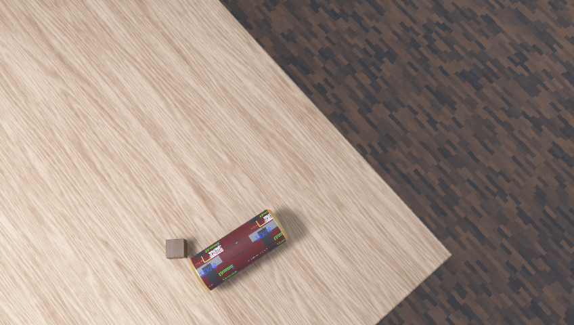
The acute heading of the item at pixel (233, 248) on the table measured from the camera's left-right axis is 33 deg.
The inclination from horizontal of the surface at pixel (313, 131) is 0 deg.
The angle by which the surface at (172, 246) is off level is 0 deg.
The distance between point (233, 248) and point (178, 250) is 8.5 centimetres.
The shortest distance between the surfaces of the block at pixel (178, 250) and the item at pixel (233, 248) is 1.0 centimetres.
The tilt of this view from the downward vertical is 14 deg.
